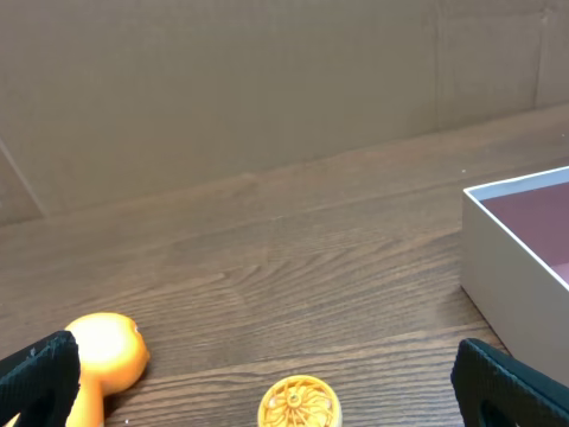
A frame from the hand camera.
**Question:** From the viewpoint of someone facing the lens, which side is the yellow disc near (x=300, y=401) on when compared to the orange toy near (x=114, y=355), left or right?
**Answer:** left

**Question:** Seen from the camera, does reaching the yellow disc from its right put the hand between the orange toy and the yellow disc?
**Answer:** no

